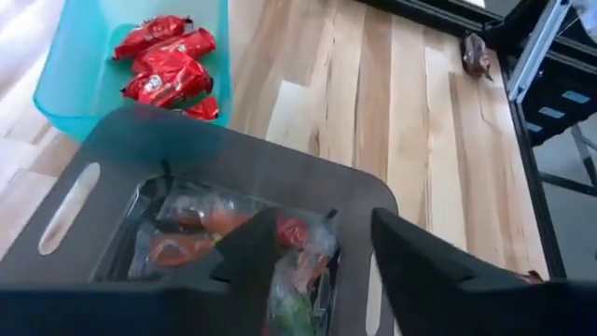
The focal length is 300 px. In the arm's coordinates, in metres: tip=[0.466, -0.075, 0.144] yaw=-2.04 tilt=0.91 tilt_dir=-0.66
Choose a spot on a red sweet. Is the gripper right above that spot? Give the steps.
Red sweet: at (164, 27)
Where the gripper would land: (269, 291)
Gap right in the image ≈ -0.126 m
Gap up in the image ≈ 0.242 m
Image right, in the arm's axes = (cos(yaw), sin(yaw)) = (cos(-2.04), sin(-2.04)) = (-0.452, -0.892)
Image up, in the arm's axes = (-sin(yaw), cos(yaw)) = (0.892, -0.452)
Move = gap right · image right + gap up · image up = -0.126 · (-0.452, -0.892) + 0.242 · (0.892, -0.452) = (0.273, 0.003) m
Goal = tip + move = (0.466, -0.075) + (0.273, 0.003) = (0.739, -0.072) m
Length of the move = √(0.273² + 0.003²) = 0.273 m
Lined up (within 0.02 m)? 0.273 ≥ 0.02, so no
